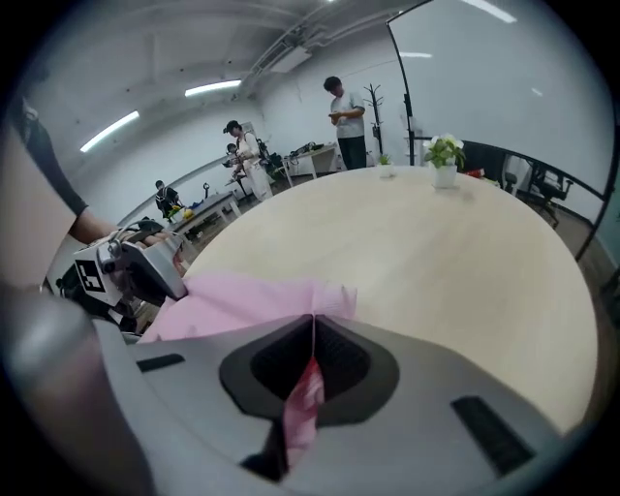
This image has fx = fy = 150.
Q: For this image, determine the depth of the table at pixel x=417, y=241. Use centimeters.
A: 21.8 cm
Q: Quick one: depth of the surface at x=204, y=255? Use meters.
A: 0.381 m
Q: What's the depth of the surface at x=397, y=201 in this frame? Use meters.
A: 0.339 m
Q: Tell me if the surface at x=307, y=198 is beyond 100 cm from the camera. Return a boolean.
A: false
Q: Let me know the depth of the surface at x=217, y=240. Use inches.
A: 17.2 in
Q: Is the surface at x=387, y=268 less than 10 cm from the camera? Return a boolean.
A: false
